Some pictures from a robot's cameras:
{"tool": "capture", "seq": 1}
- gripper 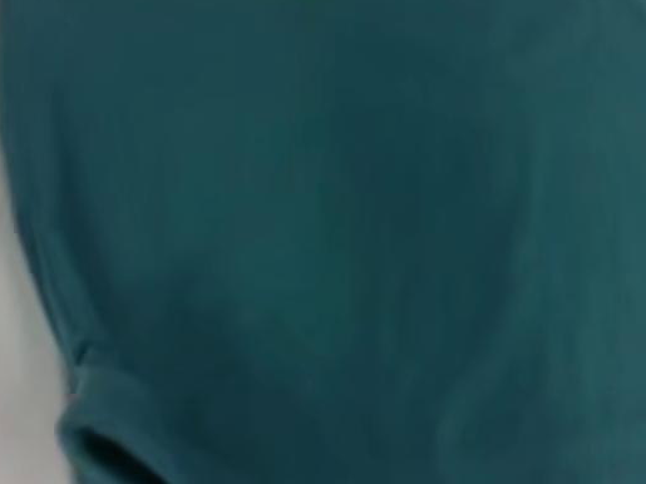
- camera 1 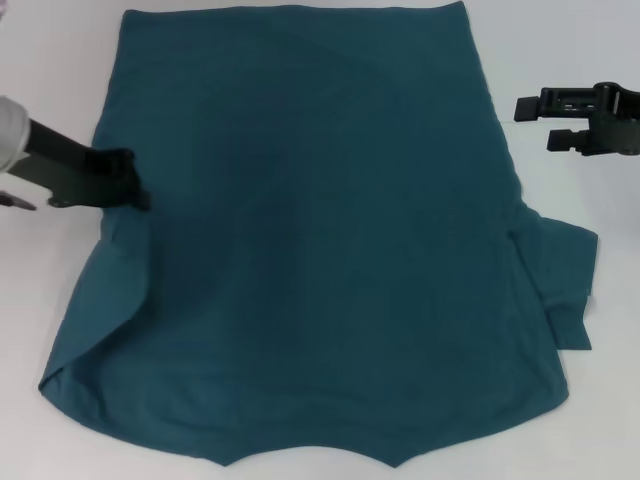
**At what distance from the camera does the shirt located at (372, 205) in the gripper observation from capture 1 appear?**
approximately 34.7 cm

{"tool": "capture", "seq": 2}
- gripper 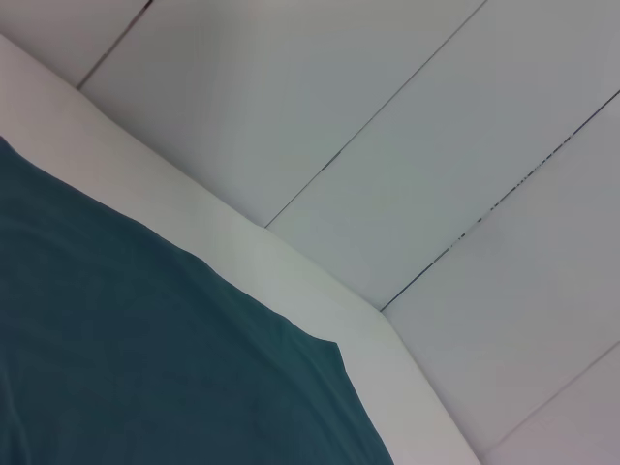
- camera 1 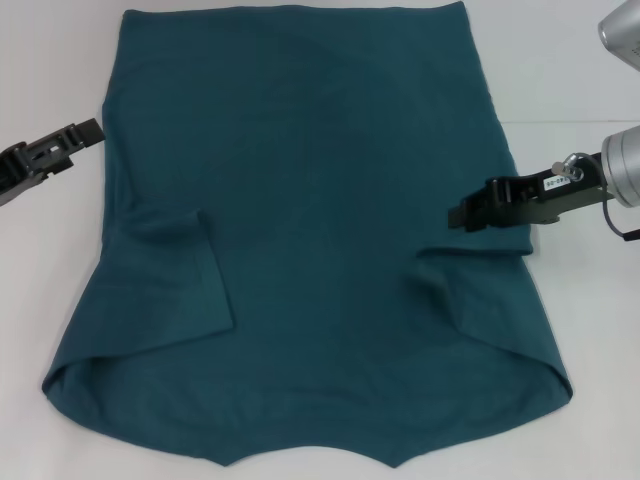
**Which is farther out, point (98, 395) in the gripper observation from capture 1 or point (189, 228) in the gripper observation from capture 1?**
point (189, 228) in the gripper observation from capture 1

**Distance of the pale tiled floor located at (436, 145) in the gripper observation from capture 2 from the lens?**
approximately 109.3 cm

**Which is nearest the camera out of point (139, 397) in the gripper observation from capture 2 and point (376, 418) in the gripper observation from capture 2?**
point (139, 397) in the gripper observation from capture 2

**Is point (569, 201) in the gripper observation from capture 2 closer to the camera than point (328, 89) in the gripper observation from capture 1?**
no

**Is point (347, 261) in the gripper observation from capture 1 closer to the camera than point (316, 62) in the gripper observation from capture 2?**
yes

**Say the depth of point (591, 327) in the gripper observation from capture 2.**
approximately 99.7 cm

